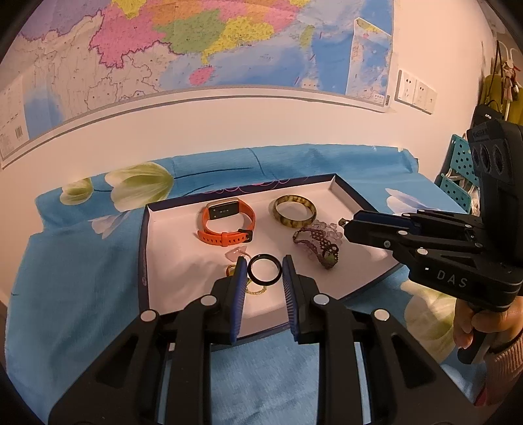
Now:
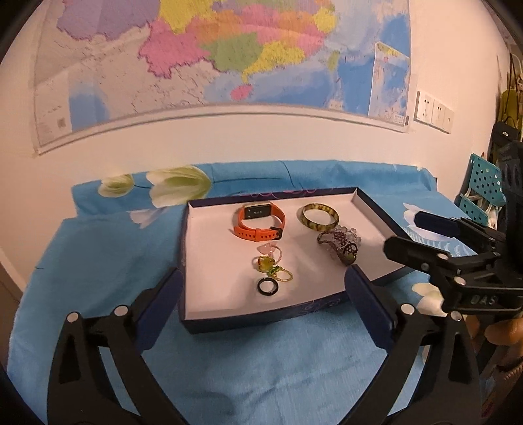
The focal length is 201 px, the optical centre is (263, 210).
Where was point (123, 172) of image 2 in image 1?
[82, 176]
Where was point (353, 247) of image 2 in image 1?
[334, 247]
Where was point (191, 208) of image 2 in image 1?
[151, 212]
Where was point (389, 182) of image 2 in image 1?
[368, 165]
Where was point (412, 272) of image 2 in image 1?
[398, 269]
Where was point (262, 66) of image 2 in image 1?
[225, 44]
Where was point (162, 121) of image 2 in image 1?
[117, 116]
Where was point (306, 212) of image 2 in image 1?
[278, 207]
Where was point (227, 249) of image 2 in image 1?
[192, 258]
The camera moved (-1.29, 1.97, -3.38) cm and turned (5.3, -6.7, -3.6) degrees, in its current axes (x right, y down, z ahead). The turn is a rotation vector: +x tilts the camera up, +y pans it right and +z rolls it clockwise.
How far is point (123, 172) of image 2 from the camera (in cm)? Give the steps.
Same point in image 1: (82, 176)
Lens distortion: too large to triangulate
Estimated depth ≈ 32.4 cm
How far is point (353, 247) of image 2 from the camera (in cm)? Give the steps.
Same point in image 1: (334, 247)
Lens distortion: too large to triangulate
Estimated depth ≈ 23.3 cm
